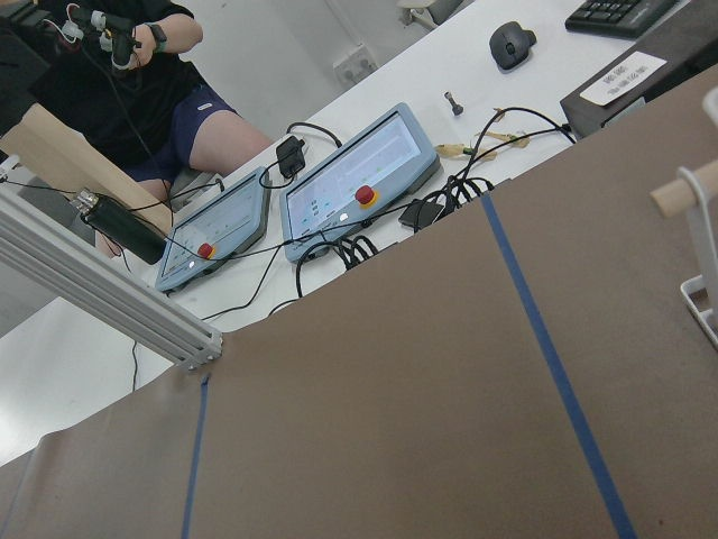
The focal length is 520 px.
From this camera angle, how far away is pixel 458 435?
40.8 centimetres

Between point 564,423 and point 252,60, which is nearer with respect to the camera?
point 564,423

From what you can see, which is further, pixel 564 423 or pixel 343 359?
pixel 343 359

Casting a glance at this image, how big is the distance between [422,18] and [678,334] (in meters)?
1.585

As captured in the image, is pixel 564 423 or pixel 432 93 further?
pixel 432 93

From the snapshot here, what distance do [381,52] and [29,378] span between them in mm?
1892

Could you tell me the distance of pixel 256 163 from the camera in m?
1.225

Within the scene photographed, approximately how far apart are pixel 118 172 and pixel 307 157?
0.508 metres

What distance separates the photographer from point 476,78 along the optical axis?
0.893 metres

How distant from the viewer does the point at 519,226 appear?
0.497m

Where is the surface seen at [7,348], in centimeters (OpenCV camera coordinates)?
(-104.9, 24.0, 153.6)

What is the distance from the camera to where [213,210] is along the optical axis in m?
1.157

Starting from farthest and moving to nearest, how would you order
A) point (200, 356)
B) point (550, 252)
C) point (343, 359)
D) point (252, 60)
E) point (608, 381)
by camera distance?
point (252, 60) > point (200, 356) > point (343, 359) > point (550, 252) > point (608, 381)

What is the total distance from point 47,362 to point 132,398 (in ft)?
2.363

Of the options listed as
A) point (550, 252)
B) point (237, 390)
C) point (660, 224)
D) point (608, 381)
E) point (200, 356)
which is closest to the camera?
point (608, 381)

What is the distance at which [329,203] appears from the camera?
88.0 cm

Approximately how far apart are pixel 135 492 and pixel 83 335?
2.528ft

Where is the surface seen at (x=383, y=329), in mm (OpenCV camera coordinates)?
(23, 62, 524)

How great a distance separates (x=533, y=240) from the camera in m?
0.476

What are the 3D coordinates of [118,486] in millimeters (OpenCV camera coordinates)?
(-295, 267, 631)

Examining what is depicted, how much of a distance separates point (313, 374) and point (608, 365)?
289 mm

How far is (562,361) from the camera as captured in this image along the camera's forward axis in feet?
1.290

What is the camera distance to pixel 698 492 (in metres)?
0.298
